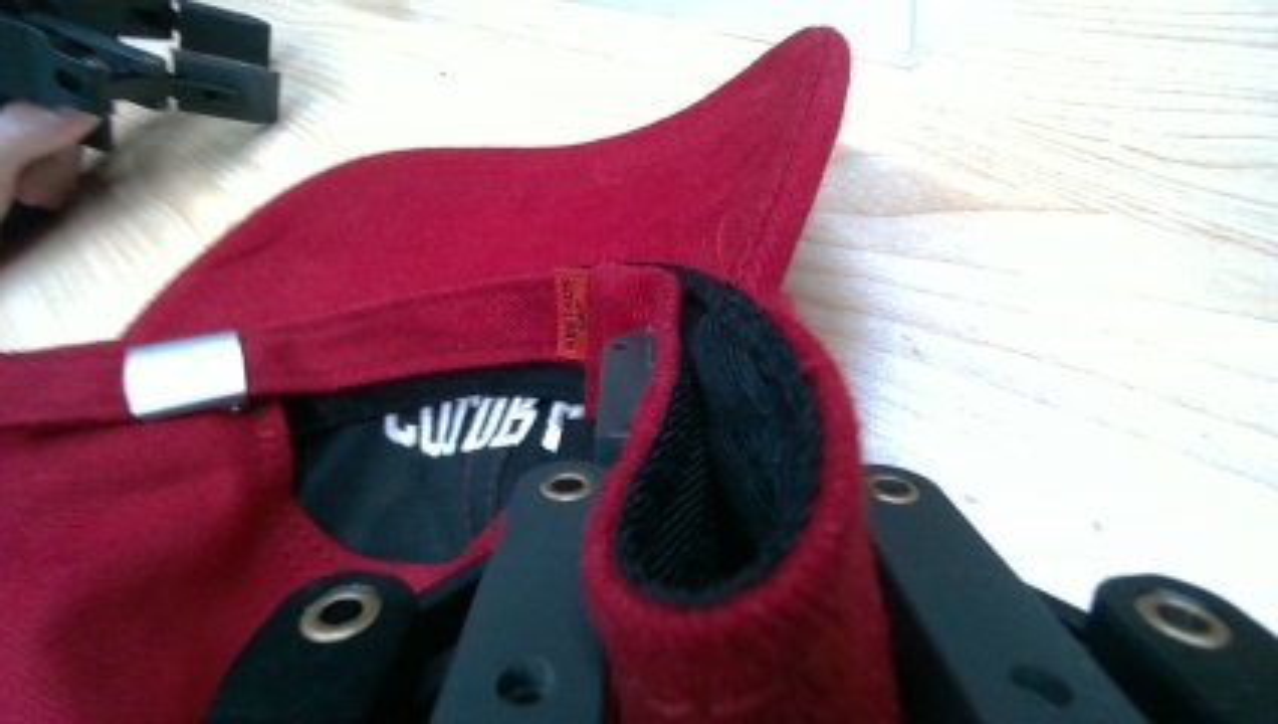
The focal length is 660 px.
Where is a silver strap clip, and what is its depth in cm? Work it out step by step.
Pixel: (185, 372)
Edge pixels: (125, 381), (245, 368)
Apparent size = √((245 − 125)² + (381 − 368)²) = 121 px
Actual size ≈ 2.9 cm
Depth = focal length × actual size ÷ apparent size = 660 × 2.9 ÷ 121 = 15.8 cm
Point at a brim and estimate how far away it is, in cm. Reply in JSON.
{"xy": [755, 137], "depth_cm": 17.5}
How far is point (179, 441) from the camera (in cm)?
16.4
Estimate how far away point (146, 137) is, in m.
0.335
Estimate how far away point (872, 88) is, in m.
0.198
